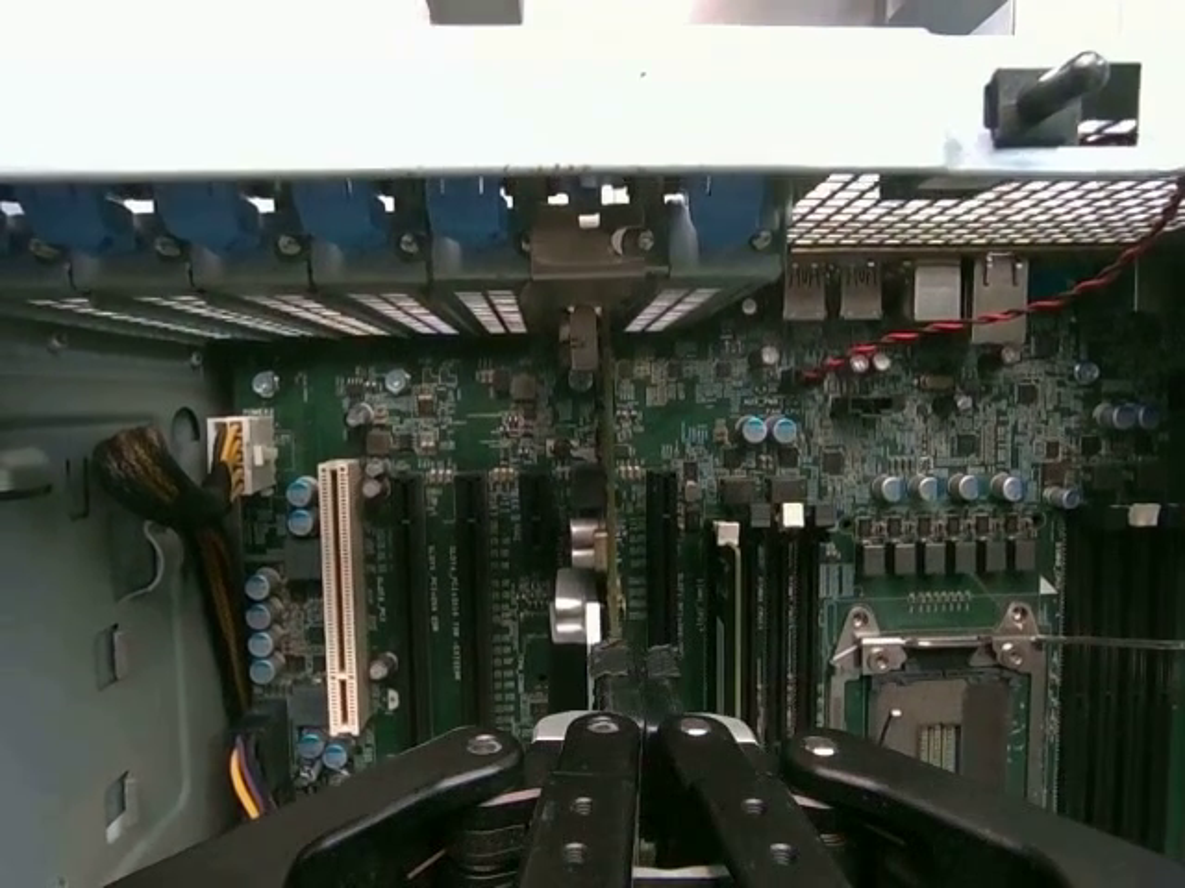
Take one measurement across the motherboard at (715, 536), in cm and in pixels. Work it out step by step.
Real size ≈ 27.6 cm
Endpoints: (243, 527), (1067, 543)
Size in pixels = √((1067 − 243)² + (543 − 527)²) = 824 px
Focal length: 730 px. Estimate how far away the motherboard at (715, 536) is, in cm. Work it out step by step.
Depth = focal length × real size ÷ size in pixels = 730 × 27.6 ÷ 824 = 24.5 cm
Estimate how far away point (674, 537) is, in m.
0.236
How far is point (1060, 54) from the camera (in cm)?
8.8
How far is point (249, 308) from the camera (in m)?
0.154
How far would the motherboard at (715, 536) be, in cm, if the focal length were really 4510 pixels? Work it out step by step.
Depth = focal length × real size ÷ size in pixels = 4510 × 27.6 ÷ 824 = 151.1 cm
